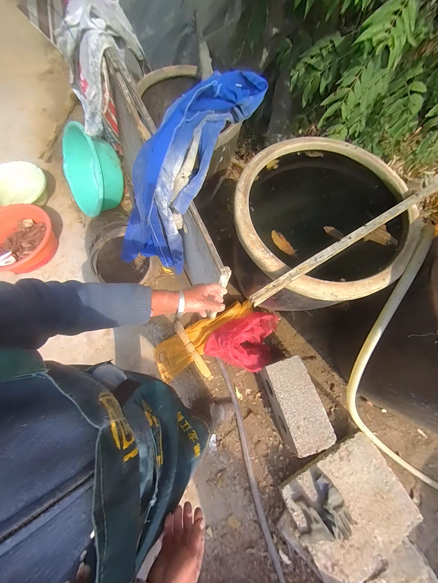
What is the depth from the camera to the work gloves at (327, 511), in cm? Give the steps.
Edge pixels: (315, 470), (330, 541)
Actual size parallel to the image plane ≈ 29.7 cm
Size in the image = sqrt((330 - 315)^2 + (541 - 470)^2) = 73 px
Focal length ≈ 200 px
Distance = focal length * actual size / size in the image = 200 * 29.7 / 73 = 81.4 cm
